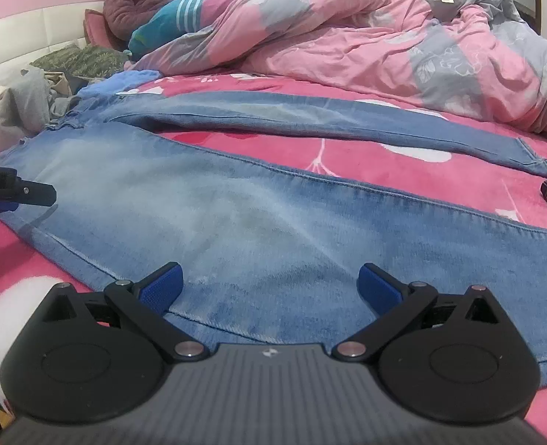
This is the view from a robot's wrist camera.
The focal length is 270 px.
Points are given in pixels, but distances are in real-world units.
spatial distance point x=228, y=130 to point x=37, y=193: 0.240 m
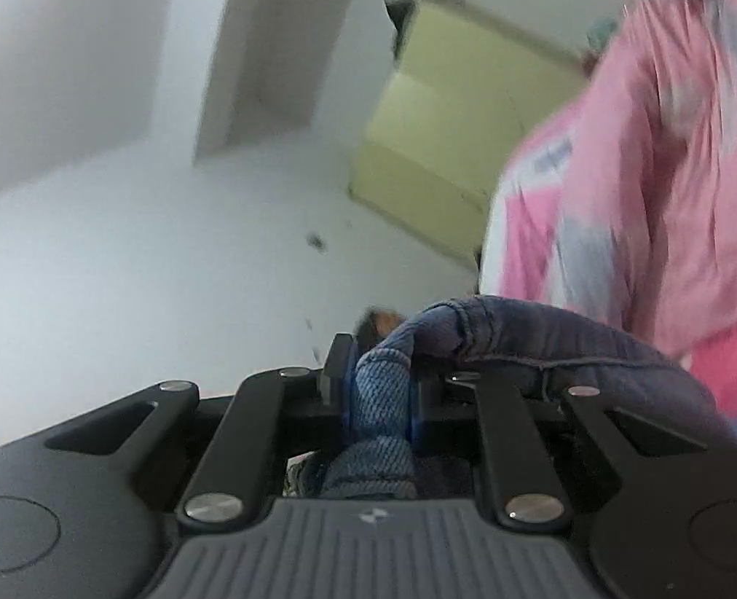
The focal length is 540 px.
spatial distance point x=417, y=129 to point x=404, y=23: 0.485 m
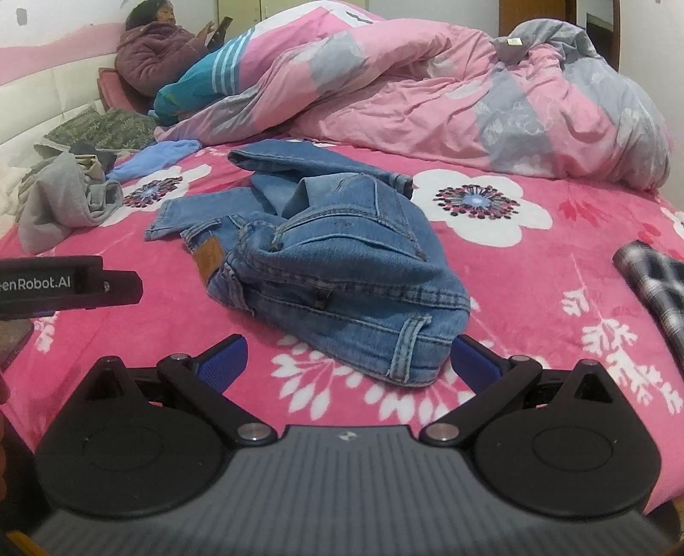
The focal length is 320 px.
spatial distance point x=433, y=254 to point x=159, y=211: 0.420 m
